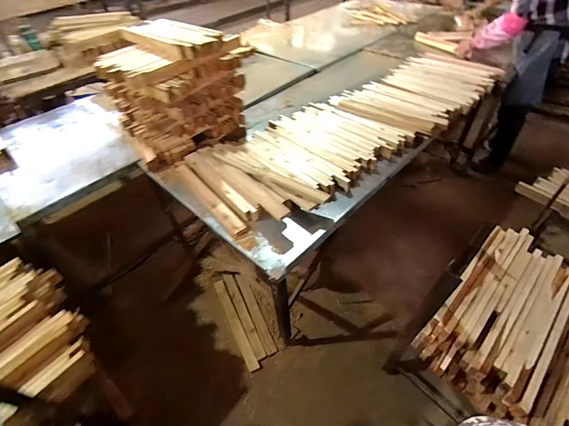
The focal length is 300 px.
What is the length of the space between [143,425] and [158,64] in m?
1.398

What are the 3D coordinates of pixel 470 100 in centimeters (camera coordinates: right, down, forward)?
(94.9, -57.4, 154.9)

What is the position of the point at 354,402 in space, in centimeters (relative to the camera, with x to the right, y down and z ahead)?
(28.6, 77.6, 124.6)

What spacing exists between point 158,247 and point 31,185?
0.626 meters

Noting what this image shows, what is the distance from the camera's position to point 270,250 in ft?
3.364

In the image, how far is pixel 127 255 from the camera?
168.7cm

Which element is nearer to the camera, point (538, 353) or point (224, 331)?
point (538, 353)

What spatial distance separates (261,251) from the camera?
1.022m

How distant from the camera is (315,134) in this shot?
4.678 feet

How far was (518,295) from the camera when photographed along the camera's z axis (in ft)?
2.941

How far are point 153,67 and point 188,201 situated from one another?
0.520 meters

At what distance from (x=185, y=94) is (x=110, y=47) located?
155.7 cm

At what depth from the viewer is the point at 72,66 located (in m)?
2.221

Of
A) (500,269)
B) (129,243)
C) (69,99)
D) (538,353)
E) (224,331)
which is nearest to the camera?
(538,353)

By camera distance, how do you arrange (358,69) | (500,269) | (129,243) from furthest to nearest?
(358,69)
(129,243)
(500,269)

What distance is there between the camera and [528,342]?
0.803 m

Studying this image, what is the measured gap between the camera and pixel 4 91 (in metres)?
2.039

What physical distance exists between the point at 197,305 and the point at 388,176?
1.079 m

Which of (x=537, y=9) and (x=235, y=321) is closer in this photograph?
(x=235, y=321)

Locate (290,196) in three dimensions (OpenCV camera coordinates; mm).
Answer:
(21, -63, 1122)

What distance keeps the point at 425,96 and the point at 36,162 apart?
2022 mm

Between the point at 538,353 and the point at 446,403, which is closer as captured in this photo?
the point at 538,353

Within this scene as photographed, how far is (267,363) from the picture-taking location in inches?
53.94
